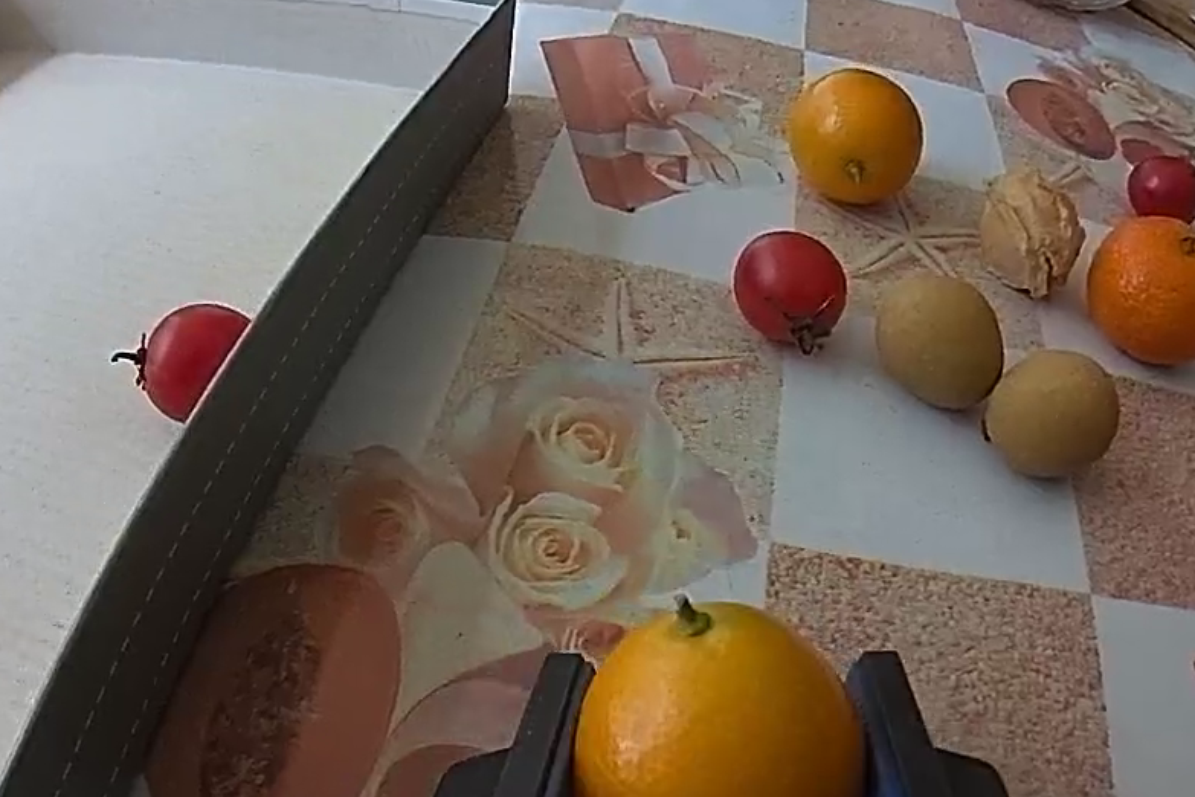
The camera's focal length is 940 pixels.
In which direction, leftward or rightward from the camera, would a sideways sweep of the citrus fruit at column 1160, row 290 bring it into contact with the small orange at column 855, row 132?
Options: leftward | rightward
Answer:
leftward
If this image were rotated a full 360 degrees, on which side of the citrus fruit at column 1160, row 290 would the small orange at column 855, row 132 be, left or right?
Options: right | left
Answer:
left
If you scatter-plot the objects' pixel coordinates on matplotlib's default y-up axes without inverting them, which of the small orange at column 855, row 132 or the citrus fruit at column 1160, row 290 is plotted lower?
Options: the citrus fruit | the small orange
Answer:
the small orange
